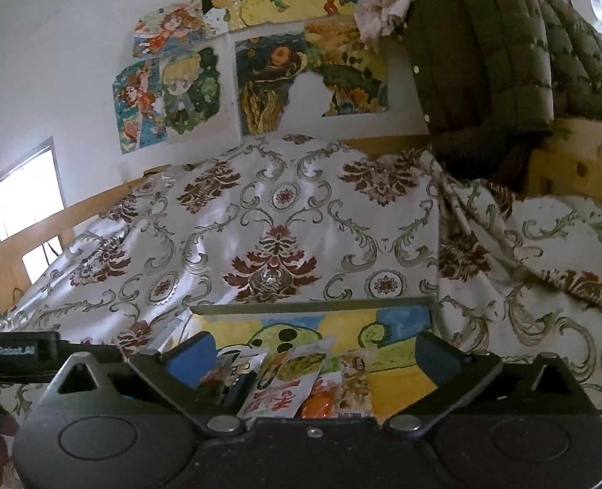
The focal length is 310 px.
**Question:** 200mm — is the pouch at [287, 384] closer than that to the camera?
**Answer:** no

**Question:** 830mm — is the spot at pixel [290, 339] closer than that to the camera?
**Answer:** yes

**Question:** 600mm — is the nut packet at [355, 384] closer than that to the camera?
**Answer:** yes

